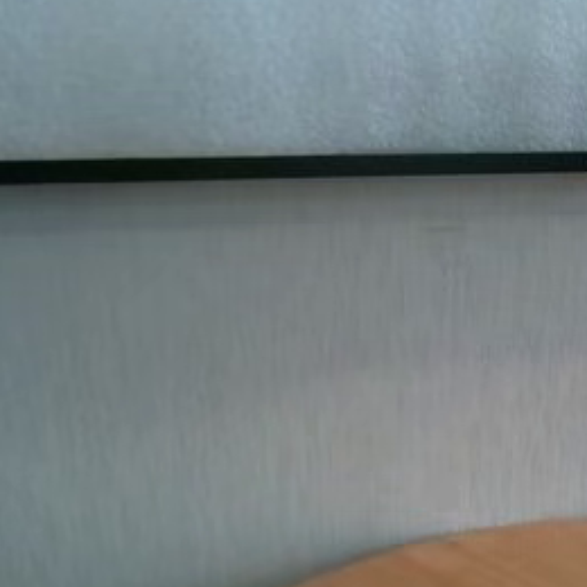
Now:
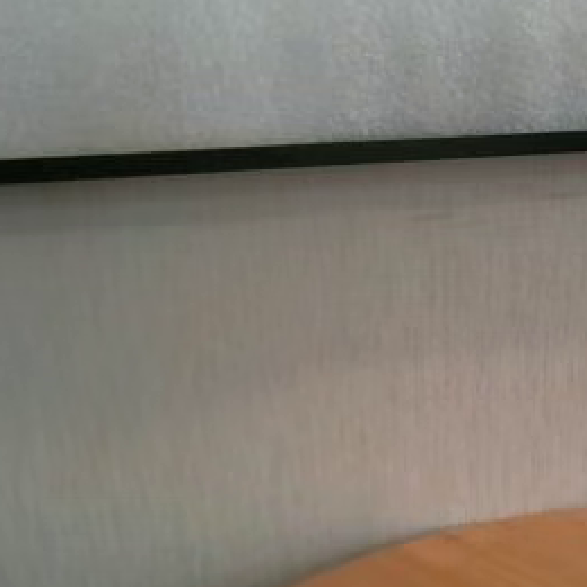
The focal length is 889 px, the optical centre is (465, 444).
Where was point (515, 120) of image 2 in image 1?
[530, 139]
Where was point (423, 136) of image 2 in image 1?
[440, 151]
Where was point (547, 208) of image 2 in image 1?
[557, 225]
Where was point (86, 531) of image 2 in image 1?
[94, 526]
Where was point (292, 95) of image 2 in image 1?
[316, 107]
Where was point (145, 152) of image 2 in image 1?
[171, 157]
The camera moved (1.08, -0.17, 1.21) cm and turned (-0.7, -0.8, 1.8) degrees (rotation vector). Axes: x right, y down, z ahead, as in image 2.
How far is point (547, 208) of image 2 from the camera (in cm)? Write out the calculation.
In image 1: (557, 225)
Lens distortion: small
With the camera's turn undone = (557, 225) rotated by (0.7, 0.8, -1.8) degrees = (563, 210)
Shift in x = 563 - 547 = 16 px
Pixels from centre = 563 - 465 = 98 px
Depth = (focal length × move right - pixels from centre × move ahead) / shift = (889 × 1.08 - 98 × 1.21) / 16 = (960.12 - 118.58) / 16 = 841.54 / 16 = 52.6 cm
